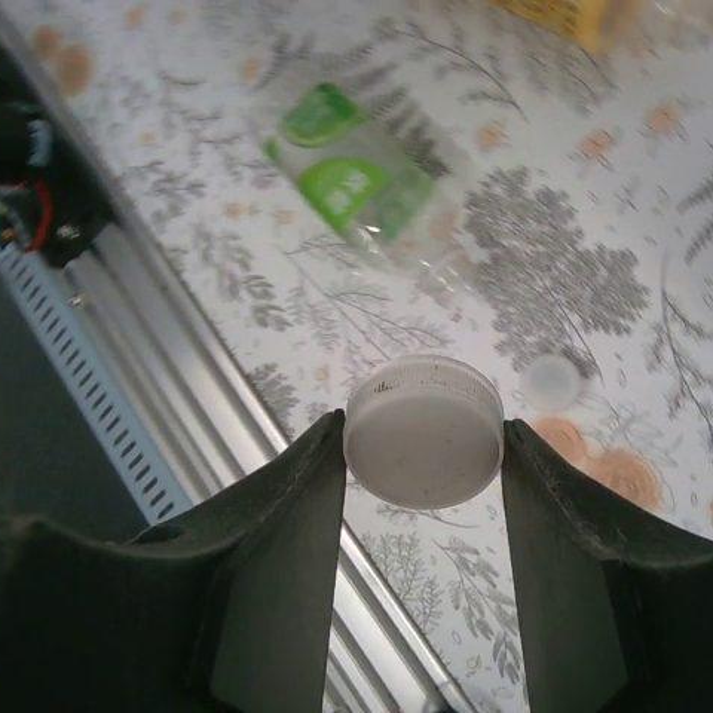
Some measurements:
> check: width of the pale cap < 8 centimeters?
yes
> farther from camera: the pale cap or the green-labelled bottle?
green-labelled bottle
